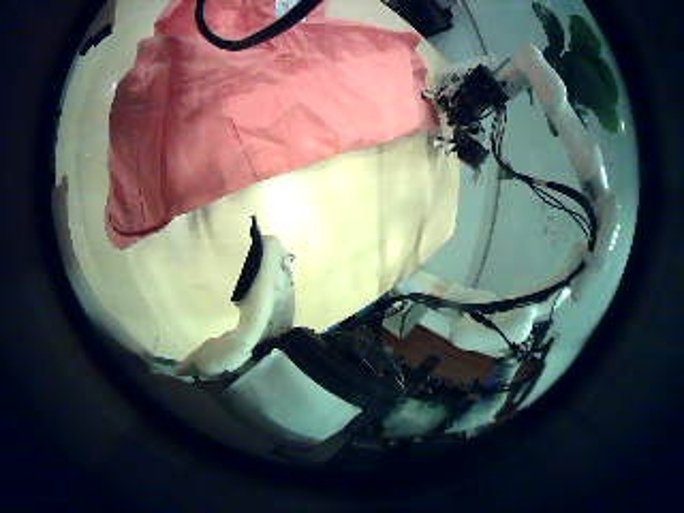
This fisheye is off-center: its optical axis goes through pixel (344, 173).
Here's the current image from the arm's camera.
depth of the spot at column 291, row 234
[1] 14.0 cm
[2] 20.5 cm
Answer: 2
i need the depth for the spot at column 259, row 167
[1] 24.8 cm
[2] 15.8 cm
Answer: 2
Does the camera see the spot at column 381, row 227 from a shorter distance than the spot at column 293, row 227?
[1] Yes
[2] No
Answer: 2
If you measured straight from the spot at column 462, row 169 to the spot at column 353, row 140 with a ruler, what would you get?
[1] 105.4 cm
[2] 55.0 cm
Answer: 1
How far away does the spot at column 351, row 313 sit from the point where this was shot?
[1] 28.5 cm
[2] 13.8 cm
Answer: 1
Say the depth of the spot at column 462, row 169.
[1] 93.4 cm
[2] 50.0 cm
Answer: 1
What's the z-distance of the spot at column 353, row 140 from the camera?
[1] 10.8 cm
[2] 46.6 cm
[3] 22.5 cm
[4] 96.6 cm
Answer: 3
